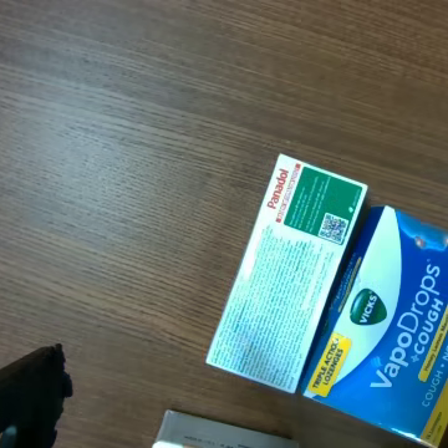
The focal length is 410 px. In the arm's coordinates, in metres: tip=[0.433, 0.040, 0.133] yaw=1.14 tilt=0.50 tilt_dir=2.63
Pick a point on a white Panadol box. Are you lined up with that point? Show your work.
White Panadol box: pixel (286, 269)
Spot straight below the gripper: (249, 297)
Gap right in the image ≈ 0.020 m
Gap up in the image ≈ 0.015 m
Image right, in the arm's axes = (cos(yaw), sin(yaw)) = (cos(1.14), sin(1.14)) = (0.418, 0.909)
Image up, in the arm's axes = (-sin(yaw), cos(yaw)) = (-0.909, 0.418)
Move = gap right × image right + gap up × image up = 0.020 × (0.418, 0.909) + 0.015 × (-0.909, 0.418) = (-0.005, 0.024) m
Target = tip + move = (0.433, 0.040) + (-0.005, 0.024) = (0.428, 0.064) m
Length of the move = √((-0.005)² + 0.024²) = 0.025 m
Lined up (within 0.02 m)? 0.025 ≥ 0.02, so no
